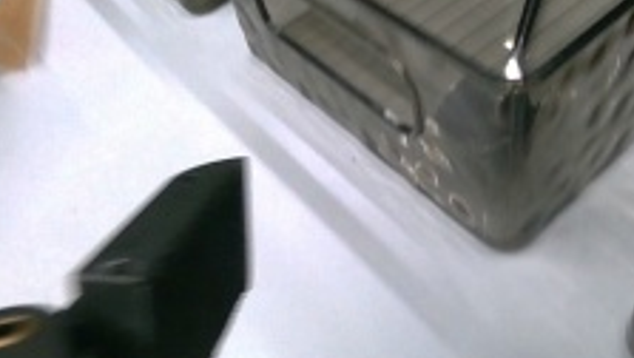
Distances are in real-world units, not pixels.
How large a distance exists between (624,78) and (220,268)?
0.419 feet

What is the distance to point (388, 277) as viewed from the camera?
0.625ft

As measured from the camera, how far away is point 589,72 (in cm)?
14.5

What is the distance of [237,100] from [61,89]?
8.4cm

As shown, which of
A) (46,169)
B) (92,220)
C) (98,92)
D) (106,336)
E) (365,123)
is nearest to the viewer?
(106,336)

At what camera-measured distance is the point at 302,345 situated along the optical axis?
184mm

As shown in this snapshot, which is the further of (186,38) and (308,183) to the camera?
(186,38)

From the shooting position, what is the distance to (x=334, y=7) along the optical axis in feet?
0.556

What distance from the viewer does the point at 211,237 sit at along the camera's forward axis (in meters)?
0.086

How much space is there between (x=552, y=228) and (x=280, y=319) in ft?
0.293

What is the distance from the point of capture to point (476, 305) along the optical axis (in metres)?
0.179

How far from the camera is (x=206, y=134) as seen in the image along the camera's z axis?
245 millimetres

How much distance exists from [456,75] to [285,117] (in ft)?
0.357

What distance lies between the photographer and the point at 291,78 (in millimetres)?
244

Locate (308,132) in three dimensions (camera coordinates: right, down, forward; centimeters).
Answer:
(-0.2, -1.8, 23.4)

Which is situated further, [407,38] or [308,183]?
[308,183]

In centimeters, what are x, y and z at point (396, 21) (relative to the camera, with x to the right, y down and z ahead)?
(2.0, -3.9, 14.9)

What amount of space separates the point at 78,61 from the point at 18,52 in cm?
2.7

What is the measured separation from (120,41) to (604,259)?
0.228 metres

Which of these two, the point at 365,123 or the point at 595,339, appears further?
the point at 365,123

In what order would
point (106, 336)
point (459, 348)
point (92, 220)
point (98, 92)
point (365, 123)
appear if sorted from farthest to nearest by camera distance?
1. point (98, 92)
2. point (92, 220)
3. point (365, 123)
4. point (459, 348)
5. point (106, 336)

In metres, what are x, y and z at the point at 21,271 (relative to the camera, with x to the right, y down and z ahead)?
(-0.099, 0.031, 0.224)

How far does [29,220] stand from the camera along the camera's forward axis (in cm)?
23.8
